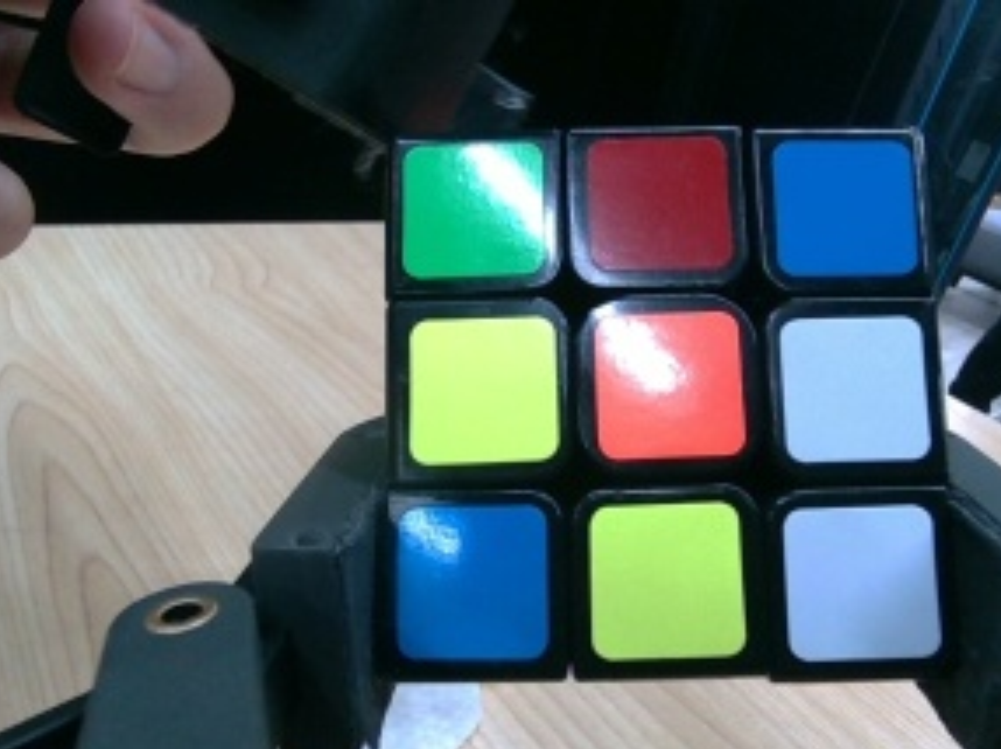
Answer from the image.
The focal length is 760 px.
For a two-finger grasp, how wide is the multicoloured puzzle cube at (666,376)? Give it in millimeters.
54 millimeters

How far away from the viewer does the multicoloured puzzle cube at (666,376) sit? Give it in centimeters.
7.4 centimeters

